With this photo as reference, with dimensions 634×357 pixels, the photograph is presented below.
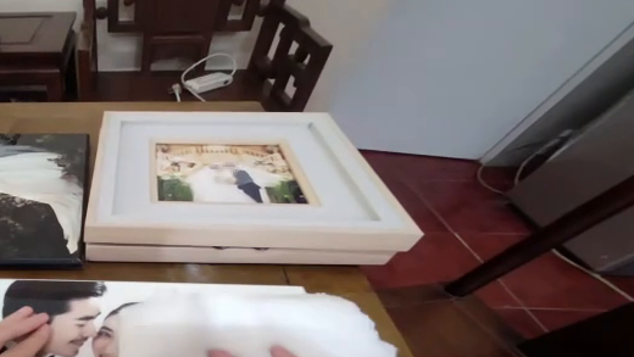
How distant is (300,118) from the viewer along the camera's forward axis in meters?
0.549

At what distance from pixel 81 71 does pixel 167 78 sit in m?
0.408

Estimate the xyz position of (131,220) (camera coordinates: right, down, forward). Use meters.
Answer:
(-0.130, 0.032, 0.300)

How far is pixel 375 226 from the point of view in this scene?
1.238 feet

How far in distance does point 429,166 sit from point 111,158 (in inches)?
91.26

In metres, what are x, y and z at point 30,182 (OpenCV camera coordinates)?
(-0.273, -0.017, 0.361)

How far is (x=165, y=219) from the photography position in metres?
0.316

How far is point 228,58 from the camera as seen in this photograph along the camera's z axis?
1380 millimetres

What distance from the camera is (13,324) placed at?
17.8cm

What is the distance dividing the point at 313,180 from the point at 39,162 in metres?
0.293

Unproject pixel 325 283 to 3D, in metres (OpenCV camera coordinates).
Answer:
(0.016, 0.115, 0.373)

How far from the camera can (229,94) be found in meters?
1.355

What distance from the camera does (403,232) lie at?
0.378 meters

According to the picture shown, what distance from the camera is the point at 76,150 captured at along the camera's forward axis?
17.59 inches

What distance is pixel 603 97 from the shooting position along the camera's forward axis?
2.396 m
